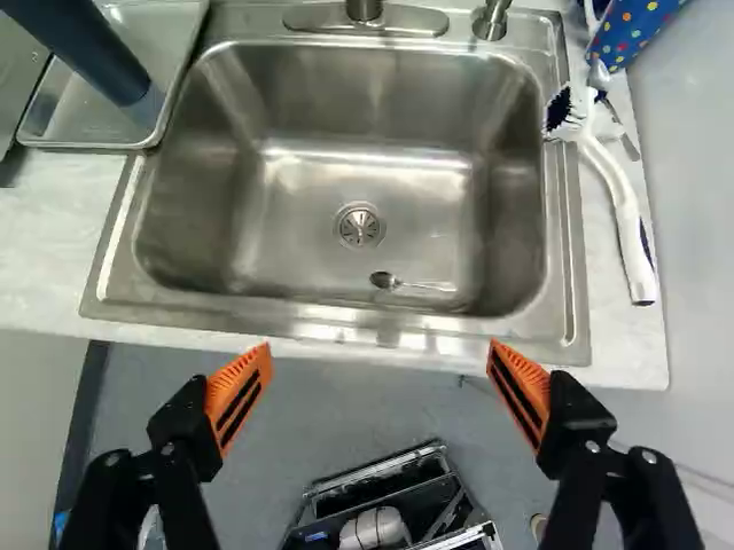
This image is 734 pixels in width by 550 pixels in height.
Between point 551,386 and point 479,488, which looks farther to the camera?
point 479,488

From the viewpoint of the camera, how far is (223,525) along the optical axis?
3.311 feet

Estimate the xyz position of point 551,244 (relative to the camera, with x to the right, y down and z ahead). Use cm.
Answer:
(22.5, -5.4, 35.4)

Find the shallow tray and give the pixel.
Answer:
[60, 112]

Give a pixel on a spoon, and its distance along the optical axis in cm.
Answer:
(412,282), 54.0 cm

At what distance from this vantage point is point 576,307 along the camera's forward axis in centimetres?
34.1

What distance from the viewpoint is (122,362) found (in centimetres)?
97.4

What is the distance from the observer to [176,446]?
4.08 inches

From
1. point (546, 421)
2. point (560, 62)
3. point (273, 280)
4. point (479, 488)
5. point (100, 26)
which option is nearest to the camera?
point (546, 421)

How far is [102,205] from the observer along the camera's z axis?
368mm

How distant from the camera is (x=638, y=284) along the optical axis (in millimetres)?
331

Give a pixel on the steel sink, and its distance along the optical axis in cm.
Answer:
(303, 201), 56.9 cm

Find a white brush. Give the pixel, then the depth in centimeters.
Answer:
(625, 206), 33.3 centimeters

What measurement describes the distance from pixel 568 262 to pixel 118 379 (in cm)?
137.3

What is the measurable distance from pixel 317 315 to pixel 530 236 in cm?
31.0

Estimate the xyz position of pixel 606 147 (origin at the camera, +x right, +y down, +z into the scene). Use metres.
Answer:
(0.302, -0.184, 0.357)

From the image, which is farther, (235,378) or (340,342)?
(340,342)

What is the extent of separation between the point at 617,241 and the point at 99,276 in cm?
67.1

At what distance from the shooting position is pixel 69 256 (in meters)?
0.360

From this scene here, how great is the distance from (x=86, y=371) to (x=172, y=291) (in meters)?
1.077

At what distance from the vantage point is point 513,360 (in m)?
0.152
